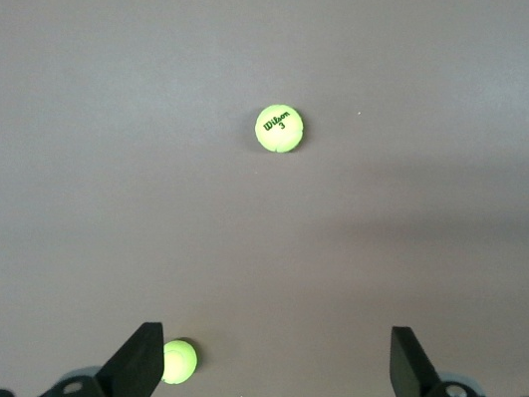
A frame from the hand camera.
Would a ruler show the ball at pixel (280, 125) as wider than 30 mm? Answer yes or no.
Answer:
Yes.
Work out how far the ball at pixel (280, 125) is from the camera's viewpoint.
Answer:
Roughly 535 mm.
